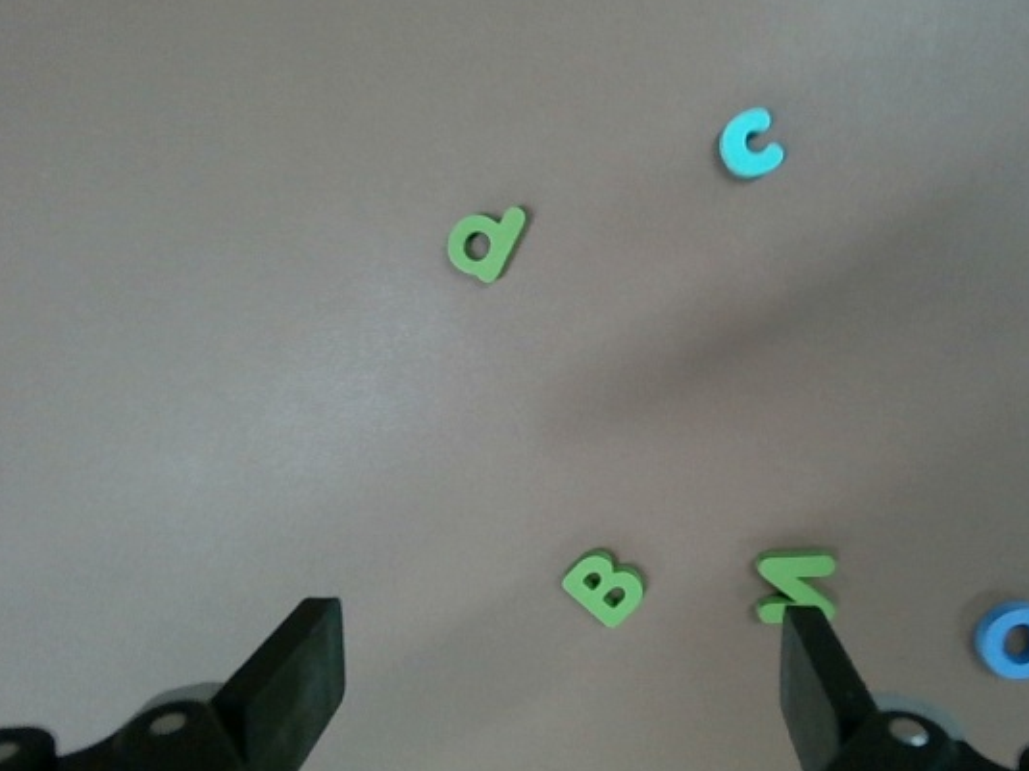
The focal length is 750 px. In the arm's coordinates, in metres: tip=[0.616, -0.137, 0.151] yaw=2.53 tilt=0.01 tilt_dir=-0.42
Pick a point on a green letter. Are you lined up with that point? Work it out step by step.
Green letter: pixel (502, 231)
Where the gripper would land: (589, 474)
Error right in the image ≈ -0.032 m
Error up in the image ≈ 0.101 m
Image right, in the arm's axes = (cos(yaw), sin(yaw)) = (cos(2.53), sin(2.53)) = (-0.819, 0.574)
Image up, in the arm's axes = (-sin(yaw), cos(yaw)) = (-0.574, -0.819)
Move = error right · image right + error up · image up = -0.032 · (-0.819, 0.574) + 0.101 · (-0.574, -0.819) = (-0.032, -0.101) m
Goal = tip + move = (0.616, -0.137) + (-0.032, -0.101) = (0.584, -0.238) m
Distance to move = √((-0.032)² + (-0.101)²) = 0.106 m
Lined up (within 0.02 m)? 0.106 ≥ 0.02, so no
